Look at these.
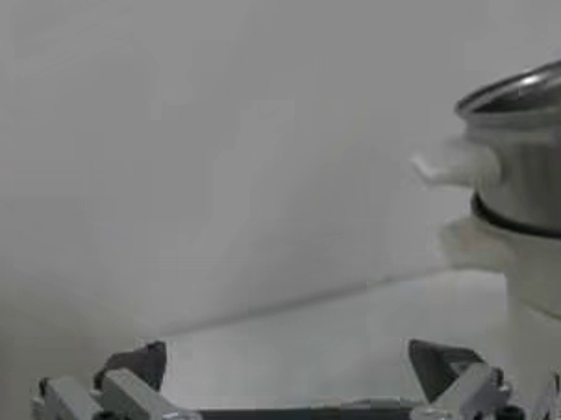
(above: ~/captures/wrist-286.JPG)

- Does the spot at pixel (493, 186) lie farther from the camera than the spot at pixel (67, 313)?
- No.
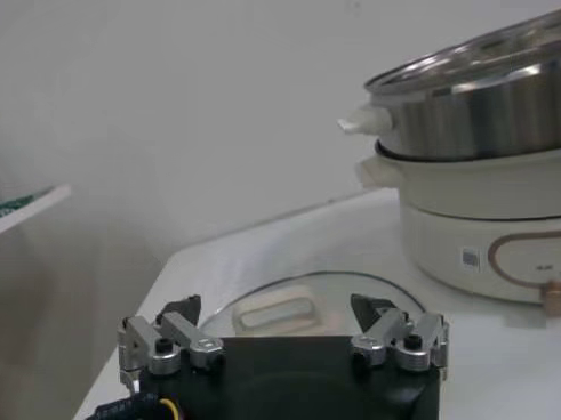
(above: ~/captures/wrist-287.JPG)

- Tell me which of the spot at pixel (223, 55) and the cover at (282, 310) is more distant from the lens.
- The spot at pixel (223, 55).
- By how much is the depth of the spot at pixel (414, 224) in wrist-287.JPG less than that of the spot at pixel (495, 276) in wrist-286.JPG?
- 265mm.
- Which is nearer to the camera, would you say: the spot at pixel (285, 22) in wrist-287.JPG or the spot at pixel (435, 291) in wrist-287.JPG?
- The spot at pixel (435, 291) in wrist-287.JPG.
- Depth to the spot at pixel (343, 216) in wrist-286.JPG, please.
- 736mm.
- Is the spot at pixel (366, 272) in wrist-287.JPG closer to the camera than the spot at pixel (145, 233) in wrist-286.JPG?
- Yes.
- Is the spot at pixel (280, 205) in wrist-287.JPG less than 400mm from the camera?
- No.
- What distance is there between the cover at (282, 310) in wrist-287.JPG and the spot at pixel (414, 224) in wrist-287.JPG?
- 168mm.
